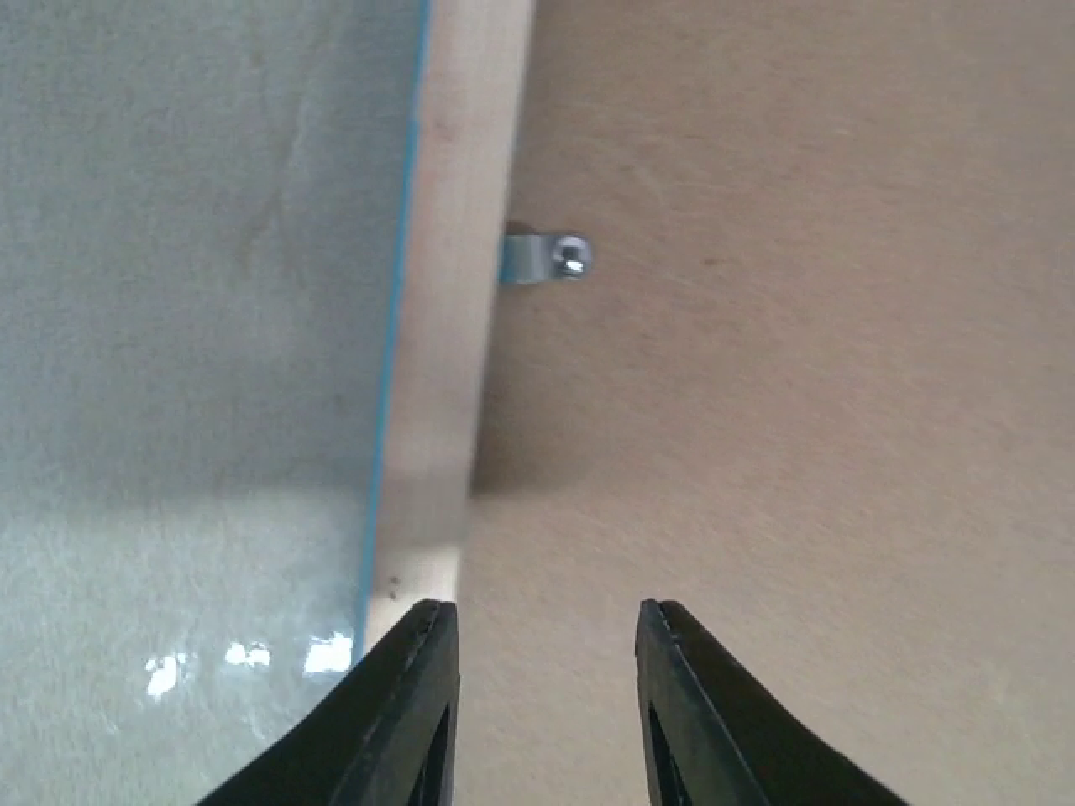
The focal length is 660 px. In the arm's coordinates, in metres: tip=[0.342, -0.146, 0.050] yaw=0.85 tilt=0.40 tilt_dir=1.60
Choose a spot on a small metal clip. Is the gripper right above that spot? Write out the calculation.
Small metal clip: at (546, 256)
Spot straight below the gripper: (501, 556)
Gap right in the picture ~ 0.007 m
Gap up in the picture ~ 0.056 m
Picture right, in the arm's axes = (cos(yaw), sin(yaw)) = (cos(0.85), sin(0.85)) = (0.660, 0.751)
Picture up, in the arm's axes = (-sin(yaw), cos(yaw)) = (-0.751, 0.660)
Move = gap right * picture right + gap up * picture up = 0.007 * (0.660, 0.751) + 0.056 * (-0.751, 0.660) = (-0.037, 0.042) m
New position = tip + move = (0.342, -0.146) + (-0.037, 0.042) = (0.305, -0.104) m
Distance to move = sqrt((-0.037)**2 + 0.042**2) = 0.056 m
Lined up (within 0.02 m)? 0.056 >= 0.02, so no
